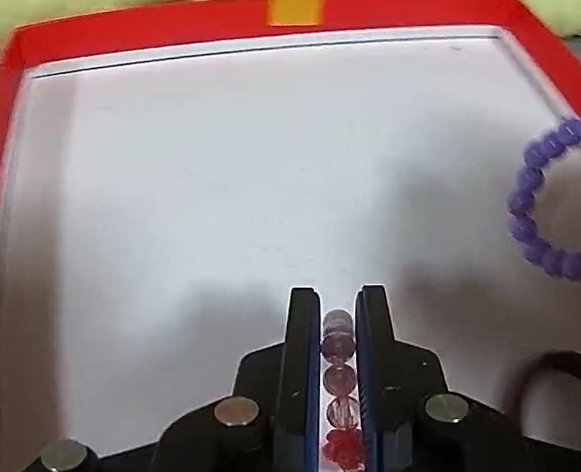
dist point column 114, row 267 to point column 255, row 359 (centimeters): 9.5
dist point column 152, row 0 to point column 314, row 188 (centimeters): 12.2
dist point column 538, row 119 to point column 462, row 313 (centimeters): 12.1
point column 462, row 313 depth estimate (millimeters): 179
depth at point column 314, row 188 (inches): 8.1
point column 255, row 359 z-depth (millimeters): 103
